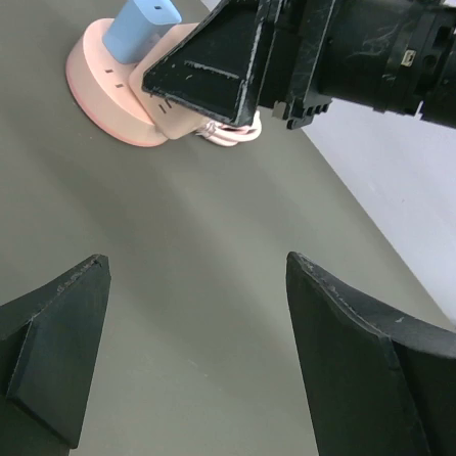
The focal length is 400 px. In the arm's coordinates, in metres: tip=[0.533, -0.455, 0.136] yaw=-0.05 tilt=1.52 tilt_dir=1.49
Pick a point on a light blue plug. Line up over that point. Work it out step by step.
Light blue plug: at (148, 15)
Where the gripper would land: (81, 337)
Gap right in the image: about -0.024 m, after correcting for the viewing angle (in raw pixels, the point is right of the landing spot)
Gap up in the image: about 0.189 m
Image right, in the arm's axes = (cos(yaw), sin(yaw)) = (cos(-0.05), sin(-0.05)) = (0.999, -0.050)
Image up, in the arm's axes = (-sin(yaw), cos(yaw)) = (0.050, 0.999)
Move = gap right * image right + gap up * image up = -0.024 * (0.999, -0.050) + 0.189 * (0.050, 0.999) = (-0.015, 0.190) m
Goal = tip + move = (0.533, -0.455) + (-0.015, 0.190) = (0.518, -0.265) m
Distance to move = sqrt((-0.015)^2 + 0.190^2) = 0.191 m
Lined up before the move (within 0.02 m)? 0.191 >= 0.02, so no
